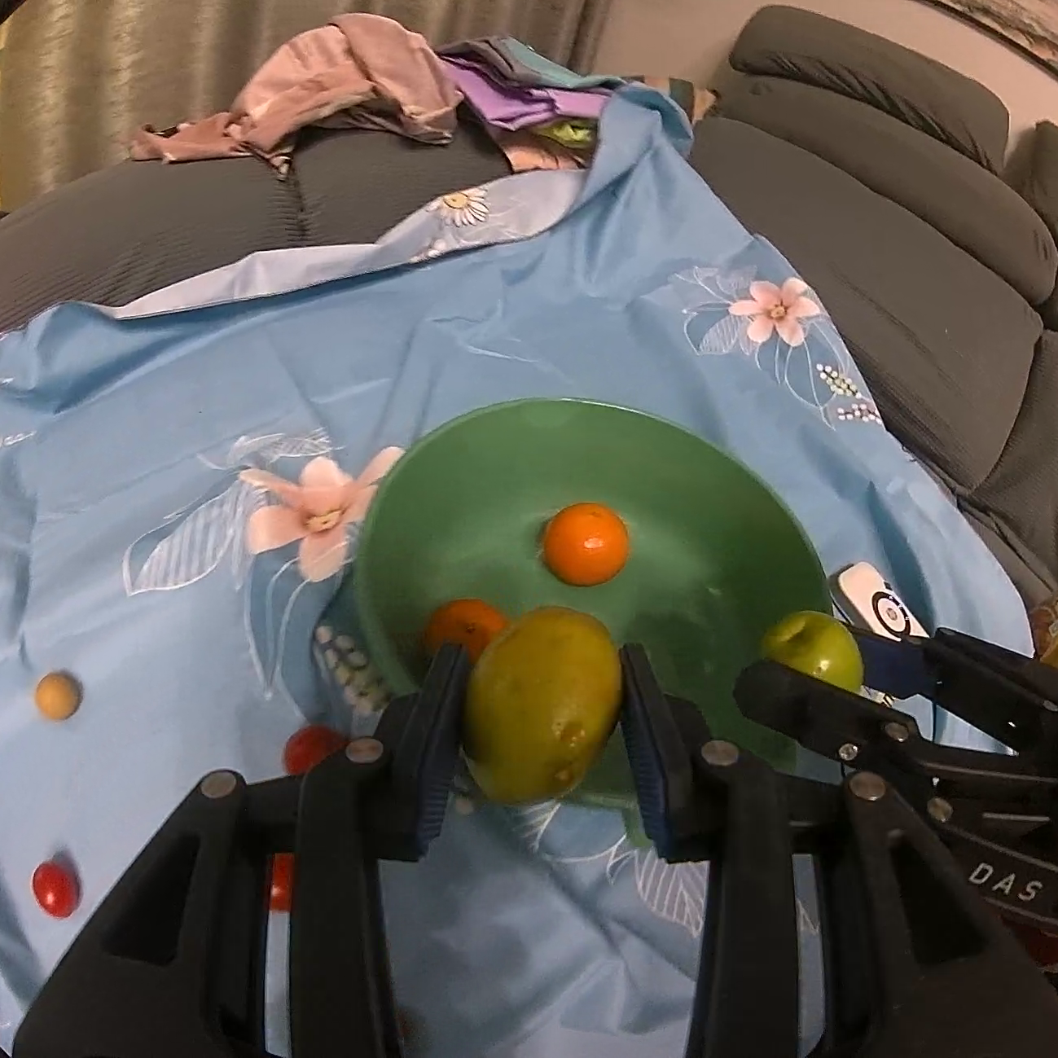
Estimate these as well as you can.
To reach the green bowl near (x=721, y=559), which way would the yellow-green fruit near (x=545, y=684) need to slide across the image, right or left?
=> Right
Hey, quick question: would the yellow-green fruit near (x=545, y=684) be narrow enough for the gripper if the fingers open to 2.7 inches? (Y/N)
=> Y
Would a robot that picked up the green bowl near (x=721, y=559) and carried it to the yellow-green fruit near (x=545, y=684) need to move it farther from the camera or closer to the camera?
=> Closer
